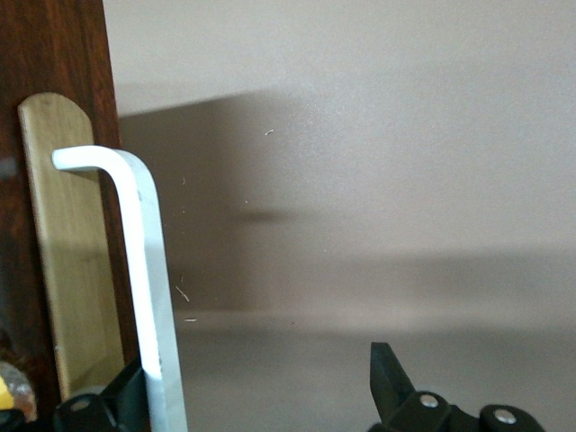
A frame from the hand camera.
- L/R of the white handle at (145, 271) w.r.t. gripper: Left.
